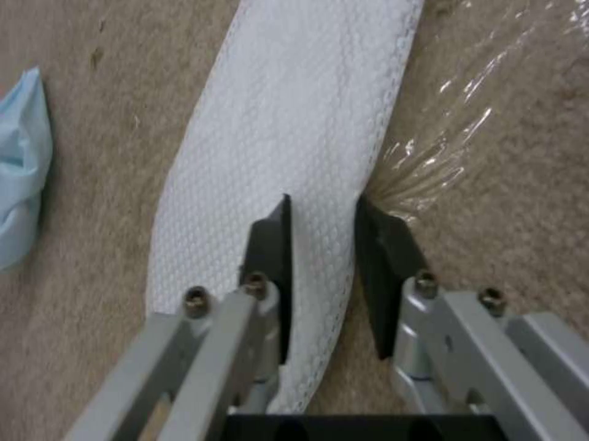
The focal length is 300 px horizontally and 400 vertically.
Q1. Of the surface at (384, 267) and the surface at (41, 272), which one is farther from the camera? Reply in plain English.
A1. Of the surface at (41, 272) and the surface at (384, 267), the one with the larger depth is the surface at (41, 272).

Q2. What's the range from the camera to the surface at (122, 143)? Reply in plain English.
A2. From the lens, the surface at (122, 143) is about 18.3 centimetres away.

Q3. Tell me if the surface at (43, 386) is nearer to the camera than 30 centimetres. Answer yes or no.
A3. yes

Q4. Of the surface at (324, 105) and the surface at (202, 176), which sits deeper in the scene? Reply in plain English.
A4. Comparing how far the surface at (324, 105) and the surface at (202, 176) are from the camera, the farther is the surface at (202, 176).

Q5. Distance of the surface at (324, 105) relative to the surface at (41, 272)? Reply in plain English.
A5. The distance separating the surface at (41, 272) and the surface at (324, 105) is roughly 22.1 centimetres.

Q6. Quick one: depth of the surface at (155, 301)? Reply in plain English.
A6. The range from the camera to the surface at (155, 301) is 14.6 centimetres.

